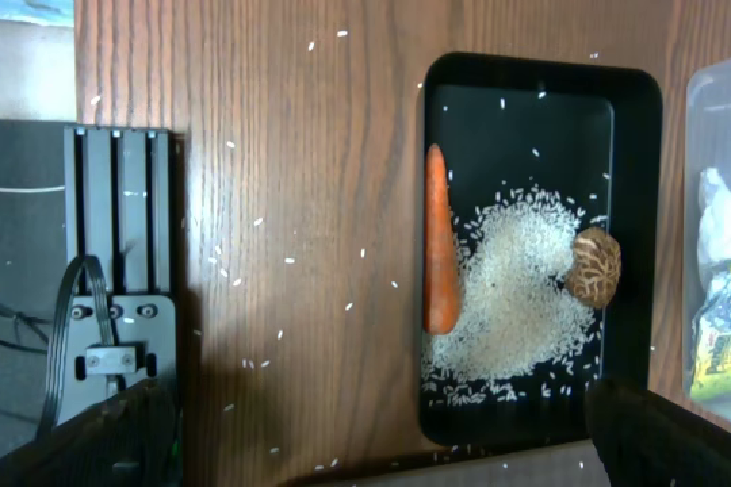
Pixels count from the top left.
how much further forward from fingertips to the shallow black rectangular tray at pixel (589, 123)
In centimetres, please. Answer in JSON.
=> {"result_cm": 28.7}
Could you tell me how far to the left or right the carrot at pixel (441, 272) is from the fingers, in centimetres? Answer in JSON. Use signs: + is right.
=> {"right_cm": 4.3}
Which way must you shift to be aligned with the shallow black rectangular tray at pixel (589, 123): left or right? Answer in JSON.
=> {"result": "right"}
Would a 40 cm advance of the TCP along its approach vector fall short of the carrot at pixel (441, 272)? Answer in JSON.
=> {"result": false}
